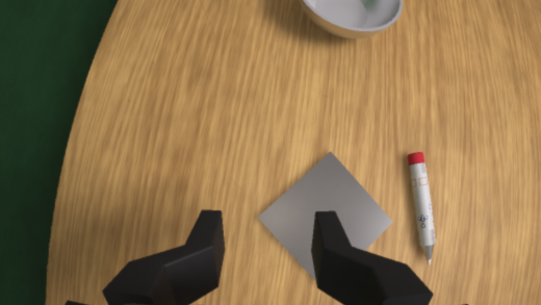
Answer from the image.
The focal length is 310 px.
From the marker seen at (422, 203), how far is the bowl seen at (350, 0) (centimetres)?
21.0 cm
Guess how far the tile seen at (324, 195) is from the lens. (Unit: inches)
9.6 in
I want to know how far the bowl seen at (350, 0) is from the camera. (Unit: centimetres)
28.6 cm
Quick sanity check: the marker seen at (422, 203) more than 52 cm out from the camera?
No
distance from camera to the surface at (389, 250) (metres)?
0.240 m
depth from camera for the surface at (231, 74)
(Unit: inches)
10.5 in
